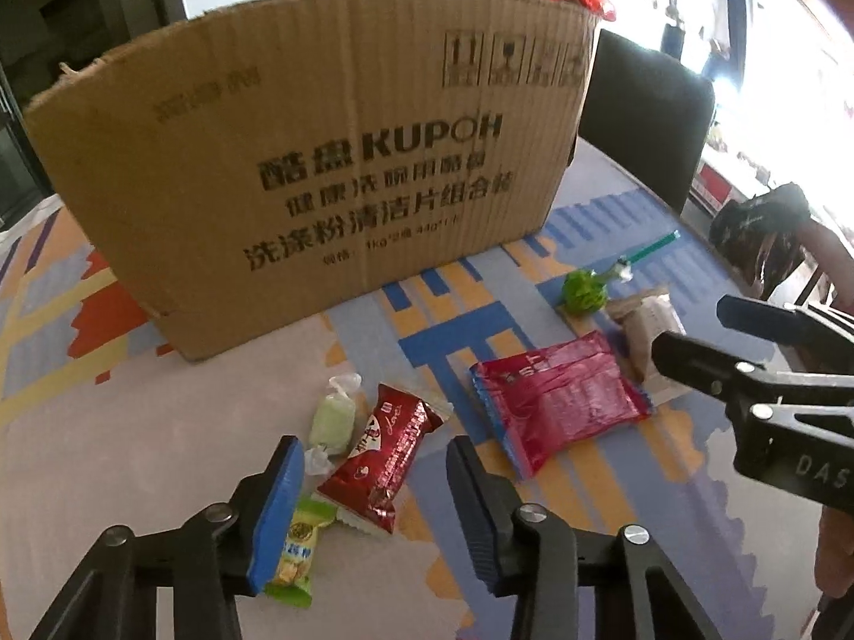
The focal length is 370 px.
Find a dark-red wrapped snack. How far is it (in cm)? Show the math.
Position in the image: (383, 455)
Edge pixels: (354, 512), (416, 396)
Span in pixels = √((416 - 354)² + (512 - 396)²) = 132 px
Real span ≈ 5.0 cm
Depth = focal length · real span / span in pixels = 370 · 5.0 / 132 = 14.0 cm
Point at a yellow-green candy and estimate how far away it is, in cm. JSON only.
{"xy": [293, 559], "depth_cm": 11.4}
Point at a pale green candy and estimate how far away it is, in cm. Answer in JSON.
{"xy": [332, 422], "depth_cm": 14.8}
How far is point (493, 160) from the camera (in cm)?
14.4
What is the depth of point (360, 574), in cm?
12.2
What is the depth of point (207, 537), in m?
0.065
